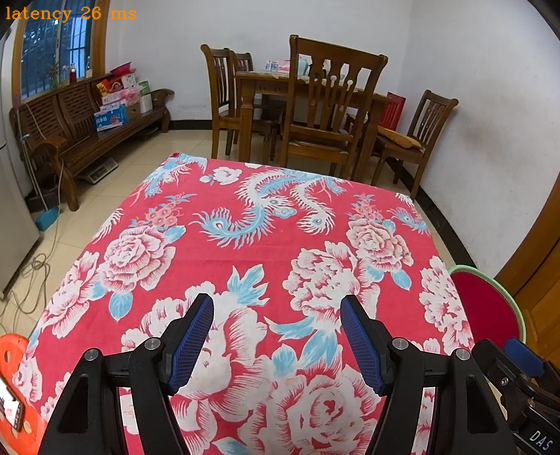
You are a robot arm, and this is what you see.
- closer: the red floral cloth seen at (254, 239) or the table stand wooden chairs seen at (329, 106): The red floral cloth
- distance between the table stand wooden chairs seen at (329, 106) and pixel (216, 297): 97 centimeters
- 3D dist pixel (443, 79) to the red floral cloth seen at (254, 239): 199 centimeters
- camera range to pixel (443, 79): 117 centimeters
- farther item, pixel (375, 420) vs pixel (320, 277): Pixel (320, 277)
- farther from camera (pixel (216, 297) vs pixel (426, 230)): Pixel (426, 230)
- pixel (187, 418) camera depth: 13 centimeters
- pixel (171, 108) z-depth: 222 centimeters
